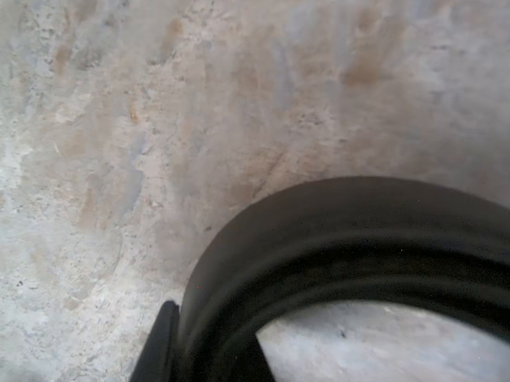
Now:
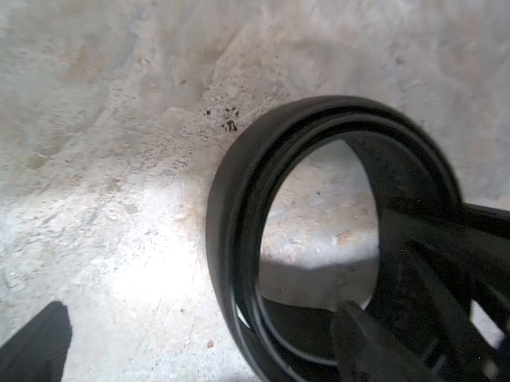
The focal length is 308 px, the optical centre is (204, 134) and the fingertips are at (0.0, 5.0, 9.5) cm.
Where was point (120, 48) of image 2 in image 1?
[126, 189]
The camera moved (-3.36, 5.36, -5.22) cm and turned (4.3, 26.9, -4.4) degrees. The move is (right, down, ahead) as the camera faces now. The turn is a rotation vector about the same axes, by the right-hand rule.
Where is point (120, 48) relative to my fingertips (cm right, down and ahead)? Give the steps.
Same point in image 1: (126, 189)
Lens distortion: small
Corrected for the turn = (126, 189) rotated by (-4.3, -26.9, 4.4) degrees = (-76, 219)
Shift in x = -76 - 120 = -196 px
Pixels from centre = -76 - 204 = -280 px
Depth = (focal length × move right - pixels from centre × move ahead) / shift = (308 × (-3.36) - (-280) × (-5.22)) / (-196) = (-1034.88 - 1461.6) / (-196) = -2496.48 / (-196) = 12.7 cm
Right of the camera ≈ -3.4 cm
Down from the camera ≈ -3.3 cm
From the fingertips = (right, down, depth) - fingertips = (-3.4, -3.3, 12.7) - (0.0, 5.0, 9.5) = (-3.4, -8.3, 3.2) cm
Would closing now pinch that exact spot? no
